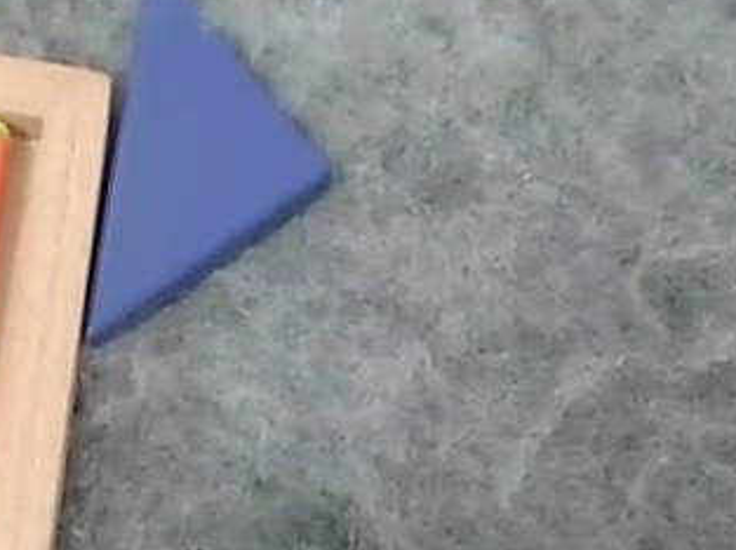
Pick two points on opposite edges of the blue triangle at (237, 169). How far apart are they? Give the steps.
Physical span ≈ 3.5 cm
Edge pixels: (112, 149), (328, 185)
Apparent span = √((328 − 112)² + (185 − 149)²) = 219 px
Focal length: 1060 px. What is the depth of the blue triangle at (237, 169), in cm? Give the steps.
Depth = focal length × physical span ÷ apparent span = 1060 × 3.5 ÷ 219 = 16.9 cm
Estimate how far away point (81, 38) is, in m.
0.180
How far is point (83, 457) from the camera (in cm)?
16.5
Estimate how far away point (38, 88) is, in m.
0.169
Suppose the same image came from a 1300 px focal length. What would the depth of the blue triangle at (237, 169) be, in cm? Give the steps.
Depth = focal length × physical span ÷ apparent span = 1300 × 3.5 ÷ 219 = 20.8 cm
